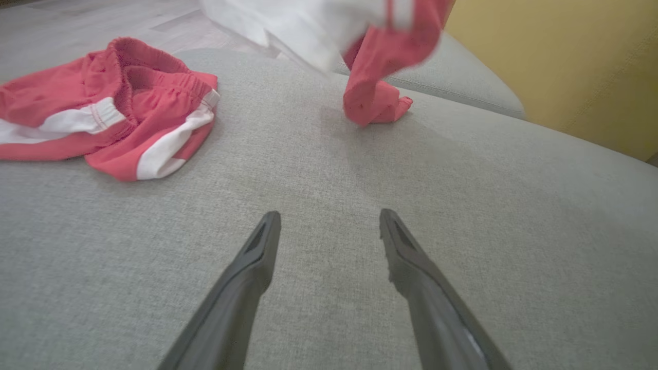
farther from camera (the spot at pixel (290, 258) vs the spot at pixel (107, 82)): The spot at pixel (107, 82)
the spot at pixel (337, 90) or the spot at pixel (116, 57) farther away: The spot at pixel (337, 90)
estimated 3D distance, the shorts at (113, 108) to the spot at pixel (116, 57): 6.0 cm
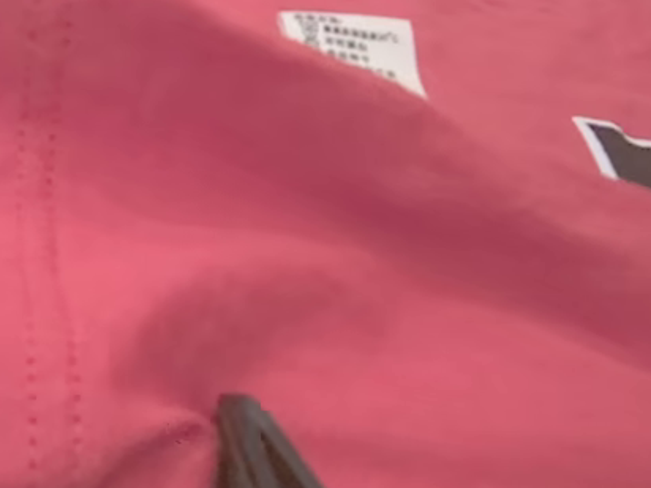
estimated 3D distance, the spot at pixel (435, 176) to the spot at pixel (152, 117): 4.6 cm
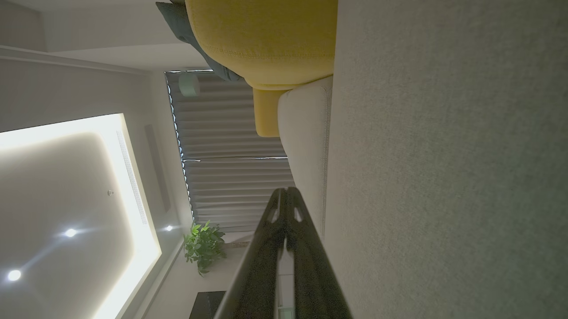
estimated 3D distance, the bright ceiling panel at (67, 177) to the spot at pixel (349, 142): 296.8 cm
